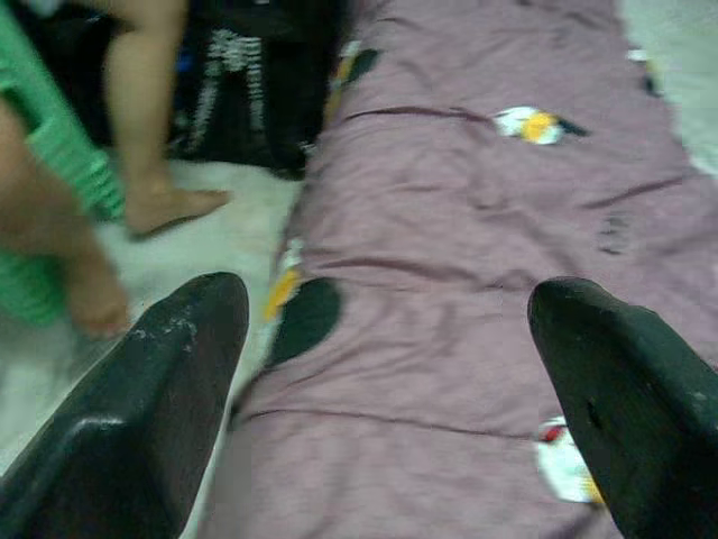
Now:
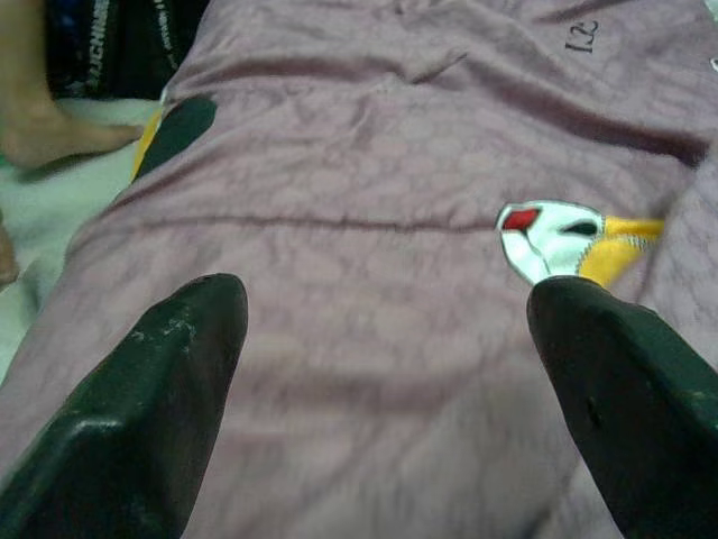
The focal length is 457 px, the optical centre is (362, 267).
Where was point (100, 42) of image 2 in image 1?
[204, 121]
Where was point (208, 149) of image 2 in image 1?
[347, 348]
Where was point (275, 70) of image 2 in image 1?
[385, 266]
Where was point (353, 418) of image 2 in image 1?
out of view
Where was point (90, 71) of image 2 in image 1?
[191, 143]
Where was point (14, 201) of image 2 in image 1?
[127, 258]
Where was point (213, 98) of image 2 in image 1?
[342, 287]
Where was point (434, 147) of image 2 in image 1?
[498, 355]
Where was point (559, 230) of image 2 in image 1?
hidden
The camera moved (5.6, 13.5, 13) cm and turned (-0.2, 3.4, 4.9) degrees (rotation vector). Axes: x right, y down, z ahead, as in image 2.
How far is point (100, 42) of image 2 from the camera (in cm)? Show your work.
Same point in image 1: (204, 121)
Lens distortion: small
With the camera's turn undone = (204, 121) rotated by (0.2, -3.4, -4.9) degrees = (160, 131)
Parallax in y = 131 - 42 = 89 px
Pixels from centre = 131 - 267 = -136 px
Depth = (focal length × move down - pixels from centre × move ahead) / parallax = (457 × 13.5 - (-136) × 13) / 89 = (6169.5 - (-1768)) / 89 = 7937.5 / 89 = 89.2 cm
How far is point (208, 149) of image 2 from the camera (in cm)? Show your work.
Same point in image 1: (347, 348)
Lens distortion: small
With the camera's turn undone = (347, 348) rotated by (0.2, -3.4, -4.9) degrees = (327, 349)
Parallax in y = 349 - 149 = 200 px
Pixels from centre = 349 - 267 = 82 px
Depth = (focal length × move down - pixels from centre × move ahead) / parallax = (457 × 13.5 - 82 × 13) / 200 = (6169.5 - 1066) / 200 = 5103.5 / 200 = 25.5 cm
